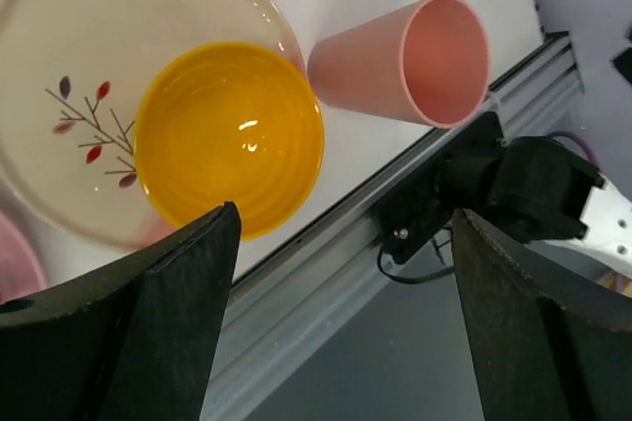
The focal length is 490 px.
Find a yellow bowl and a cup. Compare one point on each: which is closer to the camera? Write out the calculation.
Yellow bowl: pixel (228, 124), depth ≈ 33.3 cm
Cup: pixel (415, 63), depth ≈ 38.3 cm
Comparison: 33.3 < 38.3
Closer to the camera: yellow bowl
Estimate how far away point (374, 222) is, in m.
0.455
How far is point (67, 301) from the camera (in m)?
0.076
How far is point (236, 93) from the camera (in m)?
0.326
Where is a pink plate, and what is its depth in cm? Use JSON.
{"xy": [1, 260], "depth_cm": 27.1}
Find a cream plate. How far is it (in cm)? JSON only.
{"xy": [76, 43], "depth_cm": 29.1}
